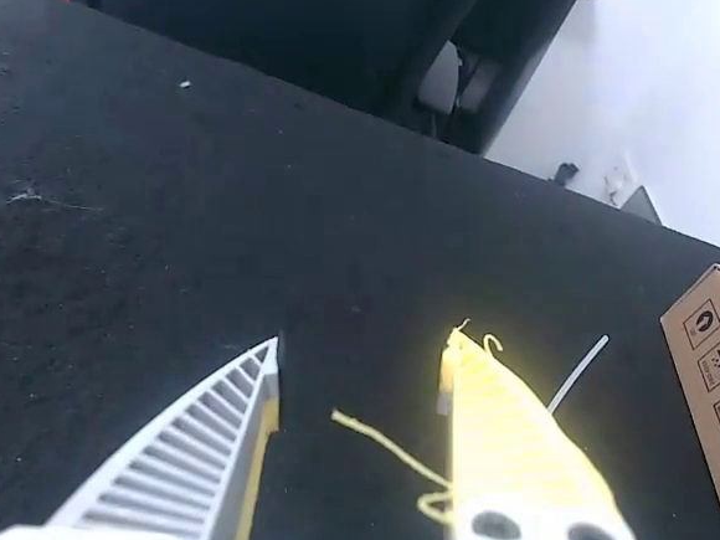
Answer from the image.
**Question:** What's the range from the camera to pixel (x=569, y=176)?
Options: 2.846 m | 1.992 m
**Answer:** 1.992 m

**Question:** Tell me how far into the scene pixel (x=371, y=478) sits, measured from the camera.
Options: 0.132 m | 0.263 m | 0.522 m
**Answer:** 0.263 m

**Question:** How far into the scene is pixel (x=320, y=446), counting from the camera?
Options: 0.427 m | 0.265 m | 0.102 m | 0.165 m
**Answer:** 0.265 m

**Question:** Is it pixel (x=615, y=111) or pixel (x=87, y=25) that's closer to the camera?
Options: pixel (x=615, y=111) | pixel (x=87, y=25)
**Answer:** pixel (x=87, y=25)

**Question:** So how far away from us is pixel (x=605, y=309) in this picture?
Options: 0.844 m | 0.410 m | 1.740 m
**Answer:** 0.410 m

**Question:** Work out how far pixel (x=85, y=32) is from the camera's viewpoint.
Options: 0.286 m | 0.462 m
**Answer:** 0.462 m

